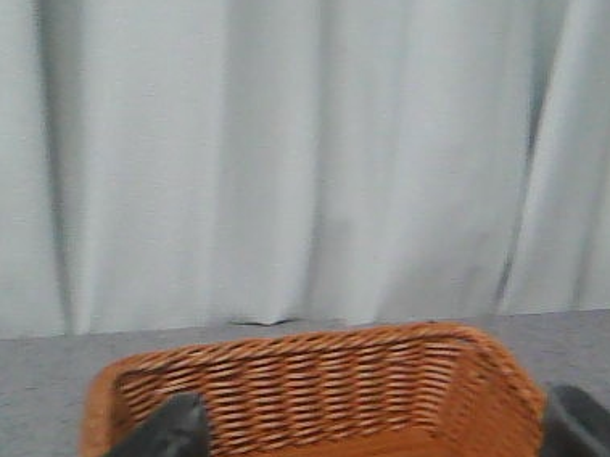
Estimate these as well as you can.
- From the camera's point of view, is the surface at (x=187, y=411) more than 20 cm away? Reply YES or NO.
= NO.
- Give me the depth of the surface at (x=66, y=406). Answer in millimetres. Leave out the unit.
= 524
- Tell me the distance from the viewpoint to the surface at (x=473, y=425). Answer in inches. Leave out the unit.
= 18.1
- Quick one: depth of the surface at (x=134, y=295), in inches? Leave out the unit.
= 23.8
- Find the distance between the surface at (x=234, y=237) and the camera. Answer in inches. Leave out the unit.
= 23.5
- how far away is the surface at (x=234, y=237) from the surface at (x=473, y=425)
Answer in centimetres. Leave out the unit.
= 23.2
